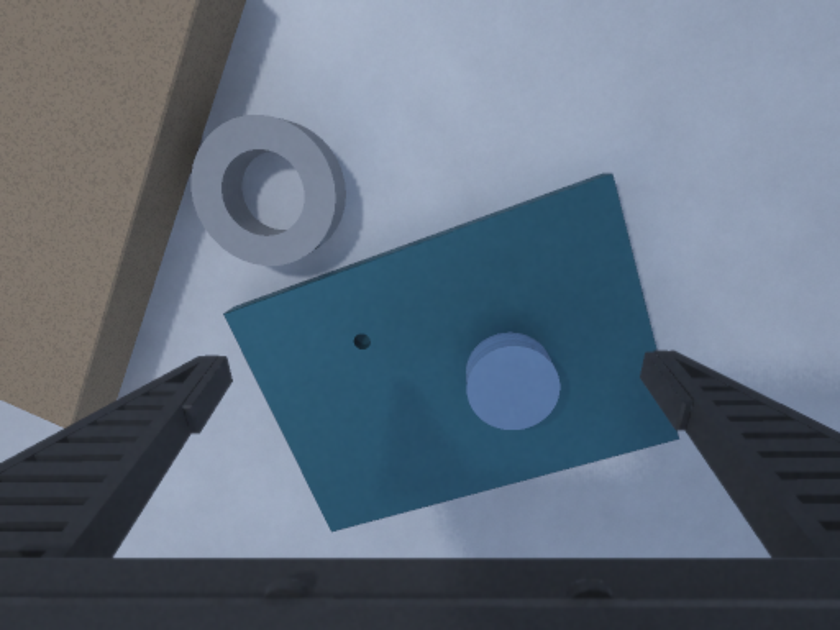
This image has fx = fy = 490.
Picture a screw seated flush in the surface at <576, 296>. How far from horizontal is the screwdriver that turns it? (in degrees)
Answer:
90
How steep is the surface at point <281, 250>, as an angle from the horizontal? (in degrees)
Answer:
0
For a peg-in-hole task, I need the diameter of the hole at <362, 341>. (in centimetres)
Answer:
0.7
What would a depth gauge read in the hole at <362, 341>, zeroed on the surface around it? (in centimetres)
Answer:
0.6
